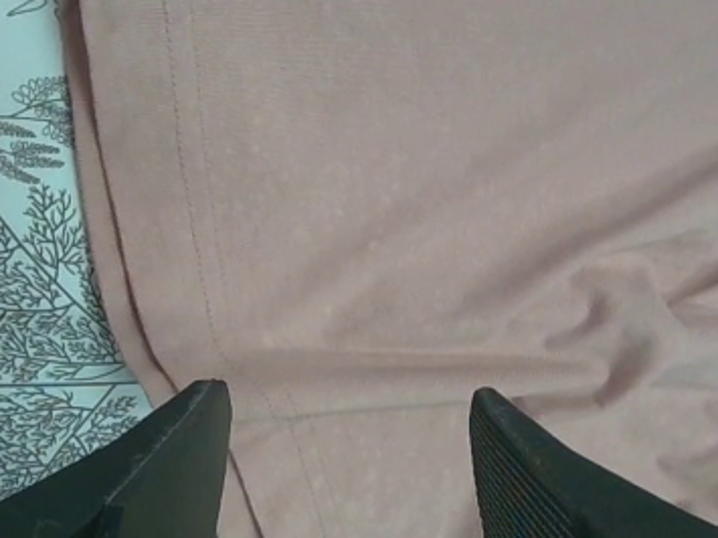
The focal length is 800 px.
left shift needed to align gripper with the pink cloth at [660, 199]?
no
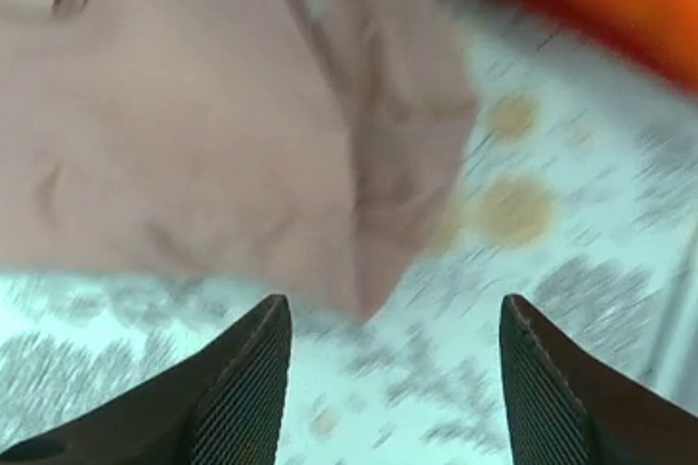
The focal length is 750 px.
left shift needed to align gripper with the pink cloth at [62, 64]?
yes
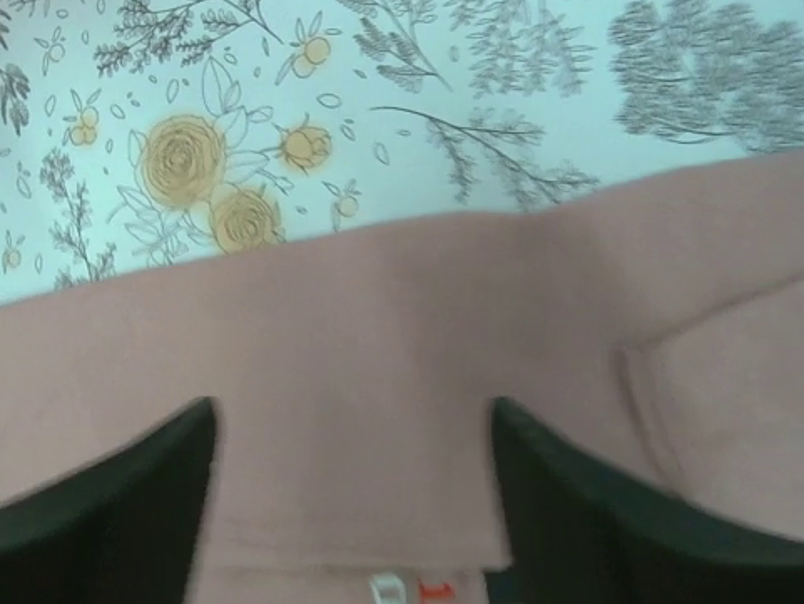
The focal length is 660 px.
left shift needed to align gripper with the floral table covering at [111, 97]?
yes
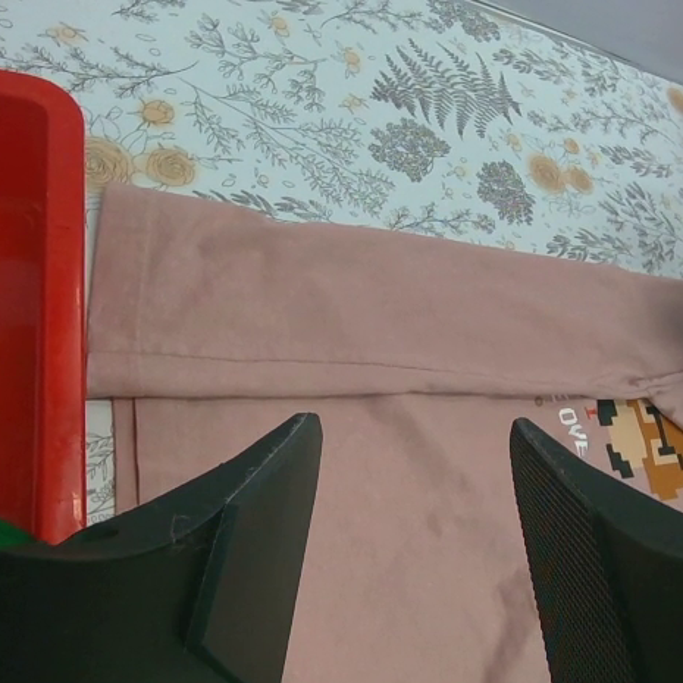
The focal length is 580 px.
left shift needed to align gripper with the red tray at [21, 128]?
yes
